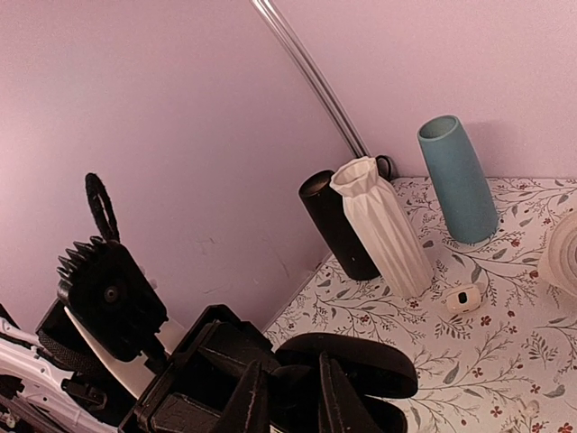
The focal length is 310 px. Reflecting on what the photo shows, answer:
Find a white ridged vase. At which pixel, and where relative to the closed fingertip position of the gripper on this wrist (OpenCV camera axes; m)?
(383, 225), offset (0.125, -0.037, 0.310)

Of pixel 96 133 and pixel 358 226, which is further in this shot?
pixel 96 133

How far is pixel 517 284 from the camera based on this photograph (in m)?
0.36

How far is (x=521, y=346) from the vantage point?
11.55 inches

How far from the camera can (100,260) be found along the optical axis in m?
0.10

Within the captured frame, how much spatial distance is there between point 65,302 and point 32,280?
537mm

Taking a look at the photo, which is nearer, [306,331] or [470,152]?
[470,152]

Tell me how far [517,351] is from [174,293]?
1.999 ft

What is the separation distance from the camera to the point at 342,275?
62.8cm

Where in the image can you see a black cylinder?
(339,225)

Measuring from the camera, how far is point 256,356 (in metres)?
0.13

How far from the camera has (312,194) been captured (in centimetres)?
49.1

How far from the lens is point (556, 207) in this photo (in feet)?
1.29

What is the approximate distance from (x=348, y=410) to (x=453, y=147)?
1.357 ft

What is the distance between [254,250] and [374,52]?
0.50 meters

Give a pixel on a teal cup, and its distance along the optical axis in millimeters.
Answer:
(460, 180), 410 millimeters

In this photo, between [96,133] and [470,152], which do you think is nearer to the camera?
[470,152]

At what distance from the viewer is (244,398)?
6.9 centimetres

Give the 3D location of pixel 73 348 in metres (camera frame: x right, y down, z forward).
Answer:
(-0.141, 0.087, 0.153)

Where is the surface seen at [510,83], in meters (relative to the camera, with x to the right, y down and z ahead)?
(0.376, -0.223, 0.397)
